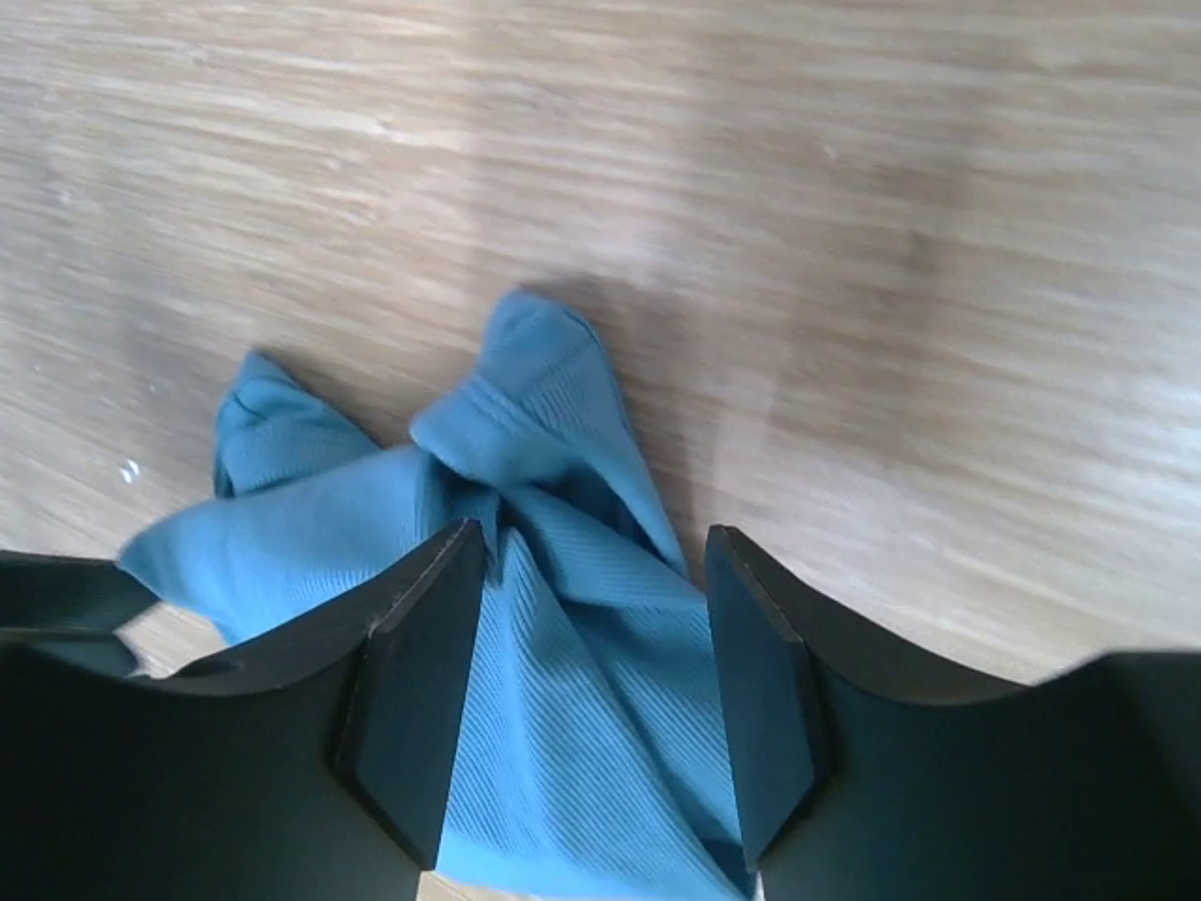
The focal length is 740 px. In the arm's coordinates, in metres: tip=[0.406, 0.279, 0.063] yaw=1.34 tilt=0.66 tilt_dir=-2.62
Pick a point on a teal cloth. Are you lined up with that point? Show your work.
Teal cloth: pixel (590, 787)
Going straight down, the gripper lands at: (644, 487)
Gap right in the picture ≈ -0.001 m
Gap up in the picture ≈ -0.072 m
Picture right, in the arm's axes = (cos(yaw), sin(yaw)) = (cos(1.34), sin(1.34)) = (0.229, 0.973)
Picture up, in the arm's axes = (-sin(yaw), cos(yaw)) = (-0.973, 0.229)
Move = gap right × picture right + gap up × picture up = -0.001 × (0.229, 0.973) + (-0.072) × (-0.973, 0.229) = (0.070, -0.017) m
New position = tip + move = (0.406, 0.279) + (0.070, -0.017) = (0.476, 0.262) m
Distance to move = √(0.070² + (-0.017)²) = 0.072 m
Lined up (within 0.02 m)? 0.072 ≥ 0.02, so no
